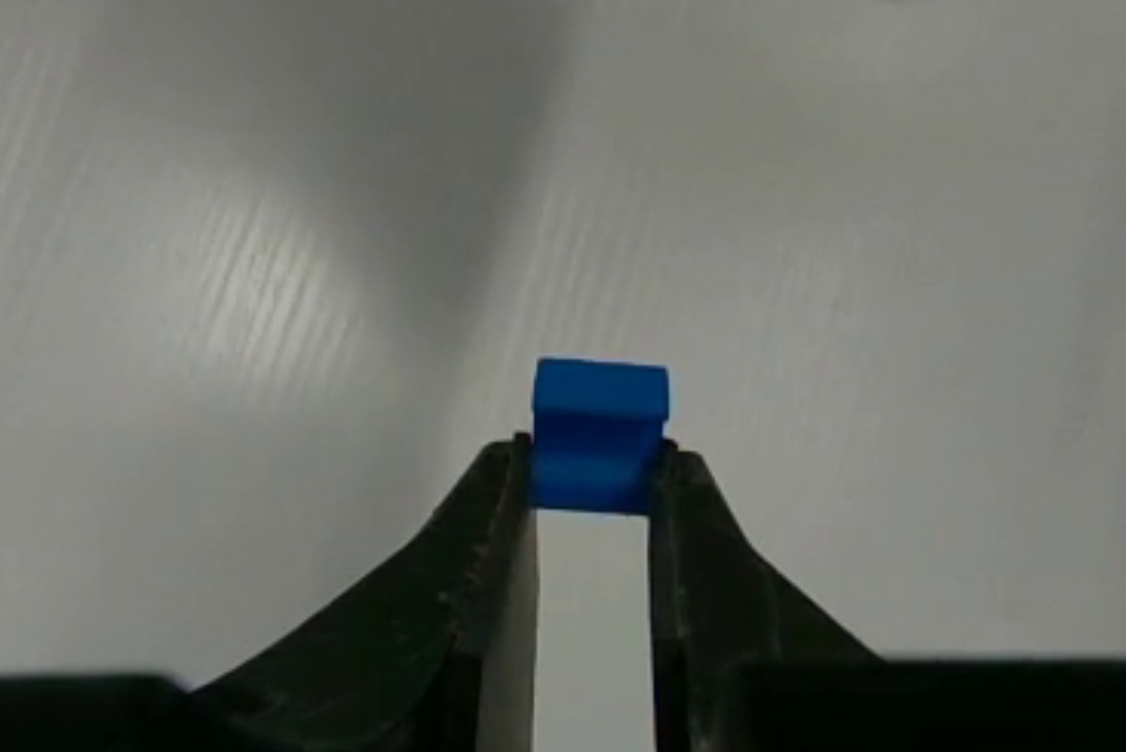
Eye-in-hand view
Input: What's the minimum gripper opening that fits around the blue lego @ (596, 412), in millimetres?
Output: 15 millimetres
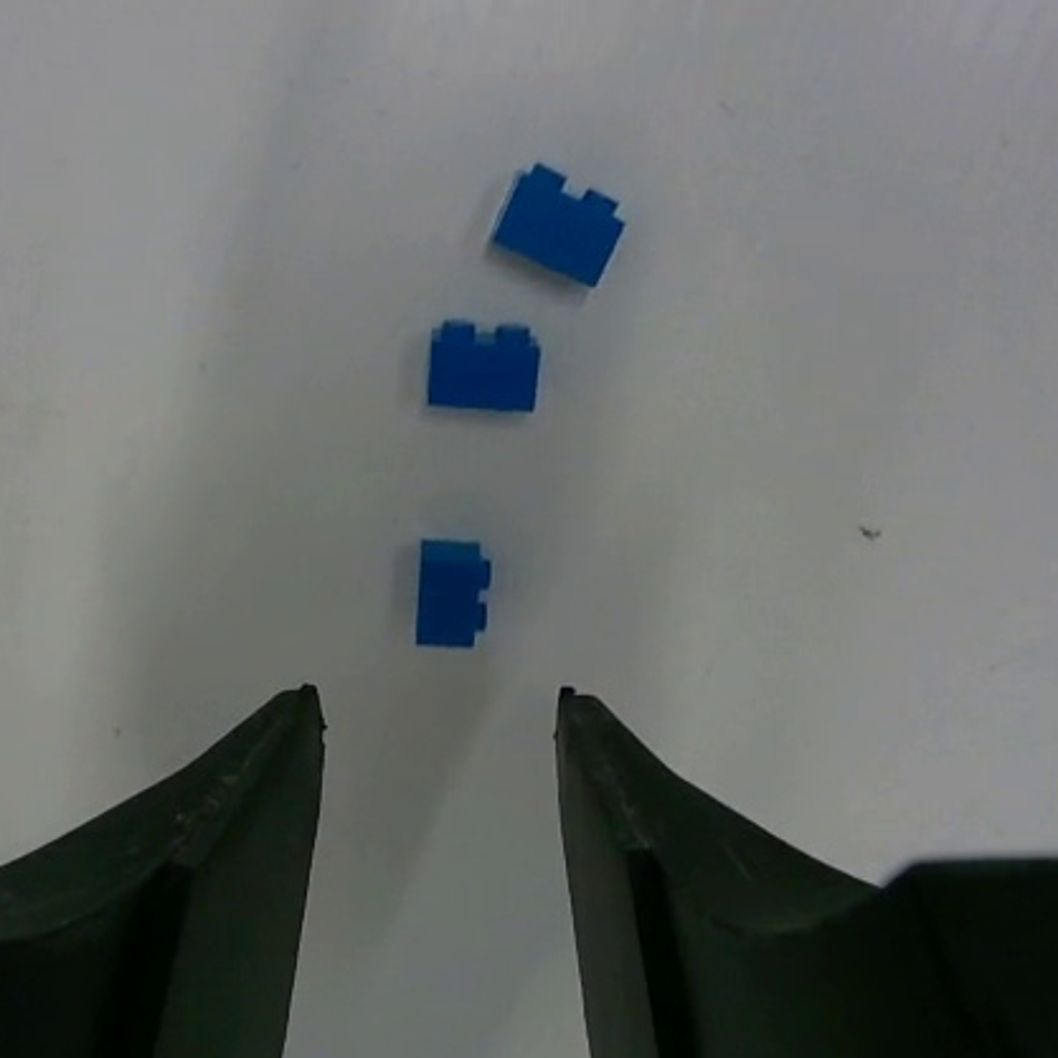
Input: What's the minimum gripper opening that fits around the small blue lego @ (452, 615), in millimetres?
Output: 10 millimetres
